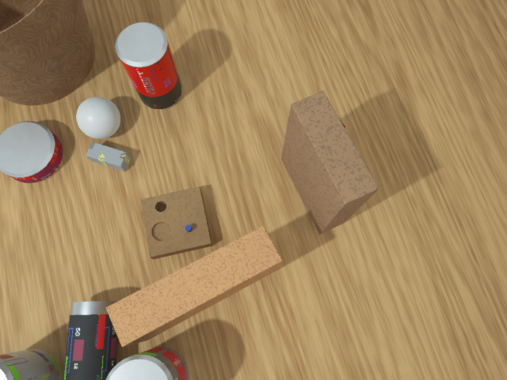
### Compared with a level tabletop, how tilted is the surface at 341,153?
approx. 0°

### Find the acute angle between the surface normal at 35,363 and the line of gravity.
approx. 90°

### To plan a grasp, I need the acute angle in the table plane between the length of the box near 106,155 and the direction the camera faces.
approx. 72°

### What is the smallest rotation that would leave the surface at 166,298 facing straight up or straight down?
approx. 0°

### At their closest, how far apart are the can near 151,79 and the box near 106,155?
approx. 8 cm

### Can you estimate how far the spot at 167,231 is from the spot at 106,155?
approx. 14 cm

